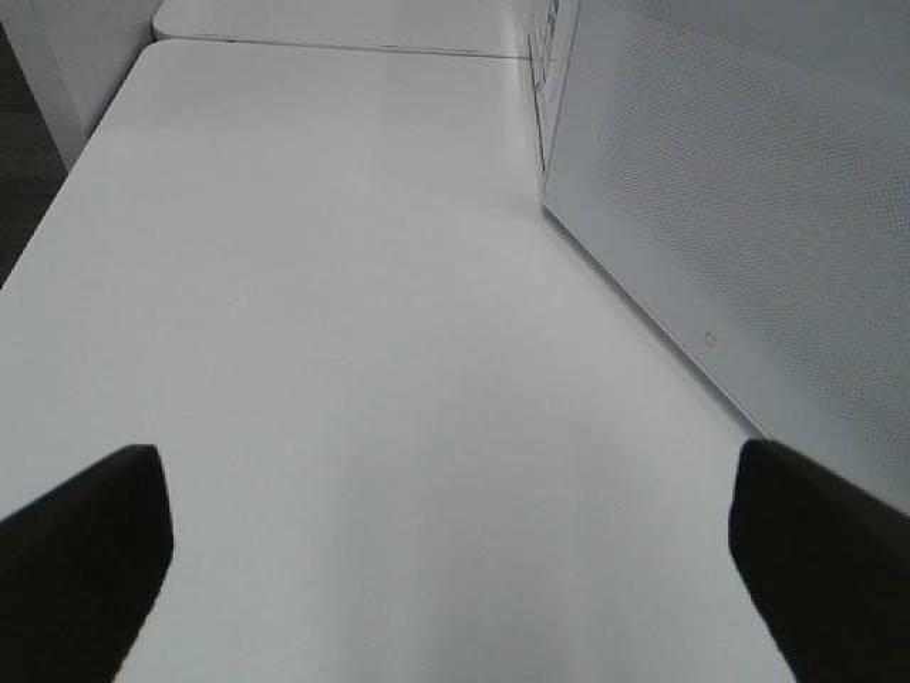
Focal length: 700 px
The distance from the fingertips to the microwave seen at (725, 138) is 285 mm.
